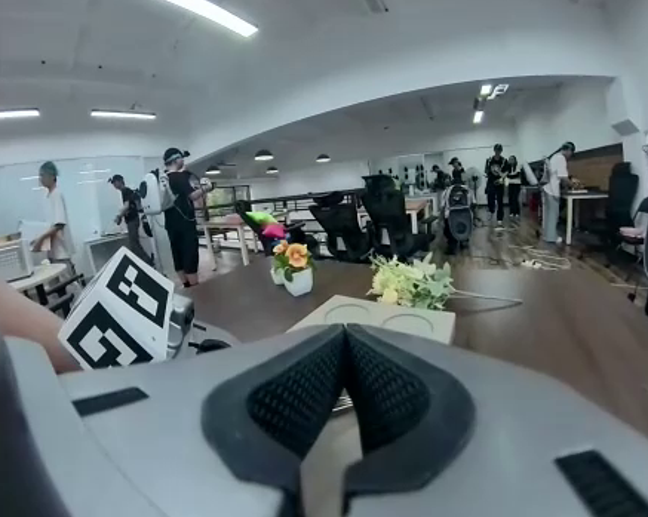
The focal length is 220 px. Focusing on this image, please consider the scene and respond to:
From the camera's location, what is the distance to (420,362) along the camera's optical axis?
0.077 metres

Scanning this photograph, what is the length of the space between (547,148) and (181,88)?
282.82 inches

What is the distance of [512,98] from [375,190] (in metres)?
4.409

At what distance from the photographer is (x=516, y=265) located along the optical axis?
1957 mm

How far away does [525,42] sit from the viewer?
1.083m

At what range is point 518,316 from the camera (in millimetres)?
345

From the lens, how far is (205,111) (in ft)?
12.680

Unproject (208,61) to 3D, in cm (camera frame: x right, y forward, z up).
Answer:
(-209.7, 271.5, 320.0)

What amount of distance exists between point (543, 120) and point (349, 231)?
14.115 ft

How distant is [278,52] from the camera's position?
260.1 cm

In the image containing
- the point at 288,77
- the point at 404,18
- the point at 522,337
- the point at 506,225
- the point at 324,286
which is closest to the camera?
the point at 522,337

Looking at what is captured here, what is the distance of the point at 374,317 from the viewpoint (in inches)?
14.78

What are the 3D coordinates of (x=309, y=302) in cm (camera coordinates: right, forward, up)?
(-3.8, 56.7, -11.2)

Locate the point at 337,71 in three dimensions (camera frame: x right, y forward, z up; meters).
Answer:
(0.120, 2.339, 2.466)

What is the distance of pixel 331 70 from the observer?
236.7cm

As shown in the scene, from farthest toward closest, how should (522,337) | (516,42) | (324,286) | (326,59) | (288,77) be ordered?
1. (288,77)
2. (326,59)
3. (516,42)
4. (324,286)
5. (522,337)

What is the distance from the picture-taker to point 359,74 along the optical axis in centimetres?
221.6

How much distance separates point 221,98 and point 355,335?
16.472ft

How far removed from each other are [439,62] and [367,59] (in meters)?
0.928

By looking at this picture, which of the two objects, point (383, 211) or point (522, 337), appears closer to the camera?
point (522, 337)

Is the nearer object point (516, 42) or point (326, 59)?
point (516, 42)

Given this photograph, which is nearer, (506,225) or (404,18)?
(404,18)

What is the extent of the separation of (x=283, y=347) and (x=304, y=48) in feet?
12.629
